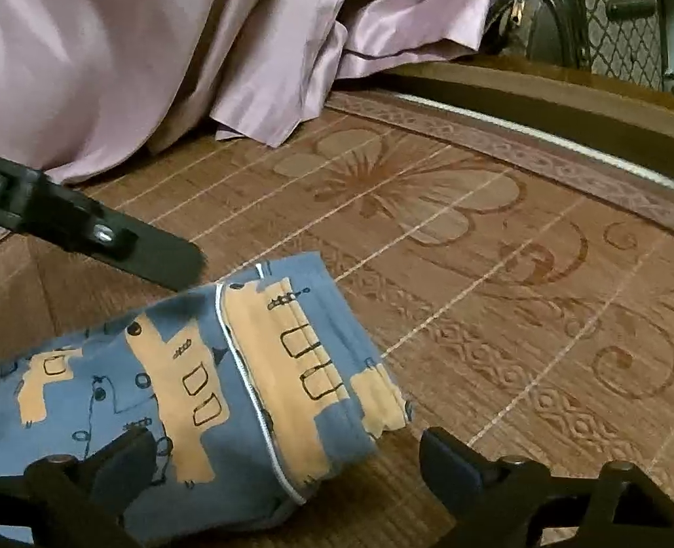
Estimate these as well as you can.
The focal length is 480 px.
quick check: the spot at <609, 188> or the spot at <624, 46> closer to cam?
The spot at <609, 188>.

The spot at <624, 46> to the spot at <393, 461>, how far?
0.488 metres.

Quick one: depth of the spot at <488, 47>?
0.419 metres.

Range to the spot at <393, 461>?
0.179 metres.

